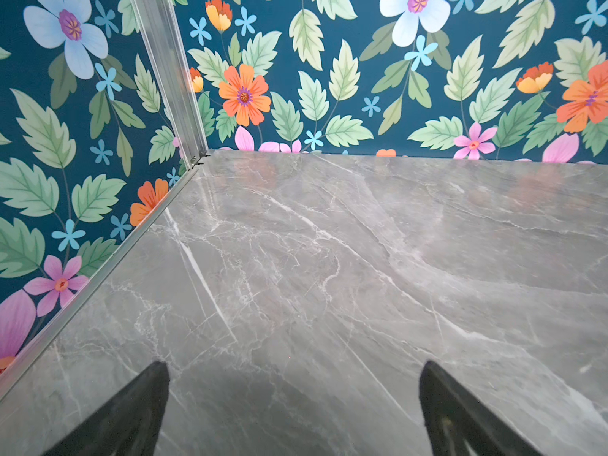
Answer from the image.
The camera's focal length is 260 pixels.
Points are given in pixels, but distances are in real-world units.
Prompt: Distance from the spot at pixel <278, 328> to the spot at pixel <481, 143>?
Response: approx. 41.5 centimetres

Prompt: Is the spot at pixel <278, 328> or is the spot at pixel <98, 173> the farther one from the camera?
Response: the spot at pixel <98, 173>

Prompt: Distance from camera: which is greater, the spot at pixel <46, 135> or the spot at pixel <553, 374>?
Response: the spot at pixel <46, 135>

